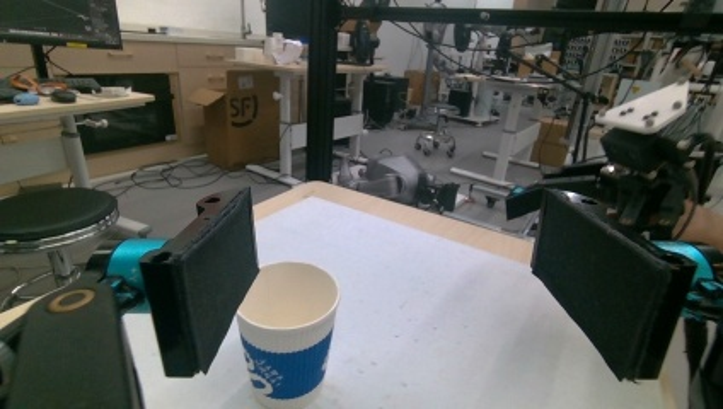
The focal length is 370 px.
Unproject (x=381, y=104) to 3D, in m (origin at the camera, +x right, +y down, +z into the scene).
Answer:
(0.227, -1.169, 4.364)

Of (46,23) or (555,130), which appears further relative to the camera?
(555,130)

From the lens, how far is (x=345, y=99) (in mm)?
3154

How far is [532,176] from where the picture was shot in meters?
3.000

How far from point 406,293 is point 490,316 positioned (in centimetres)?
9.3

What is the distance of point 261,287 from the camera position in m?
0.293

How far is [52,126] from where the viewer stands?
1.583 metres

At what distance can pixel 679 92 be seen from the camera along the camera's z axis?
276 millimetres

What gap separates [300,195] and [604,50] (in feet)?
4.895

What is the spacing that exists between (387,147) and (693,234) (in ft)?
10.632

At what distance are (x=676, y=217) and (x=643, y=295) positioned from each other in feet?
0.957

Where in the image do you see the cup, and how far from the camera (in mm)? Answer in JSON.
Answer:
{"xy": [289, 341], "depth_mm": 239}

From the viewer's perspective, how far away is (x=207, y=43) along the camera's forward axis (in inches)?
105.18

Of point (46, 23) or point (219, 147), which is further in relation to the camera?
point (219, 147)

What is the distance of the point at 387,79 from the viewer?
4.601m

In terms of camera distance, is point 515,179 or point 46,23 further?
point 515,179

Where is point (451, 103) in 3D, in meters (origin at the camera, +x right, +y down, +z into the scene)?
(1.220, -1.382, 5.060)

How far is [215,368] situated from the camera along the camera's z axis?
1.018ft
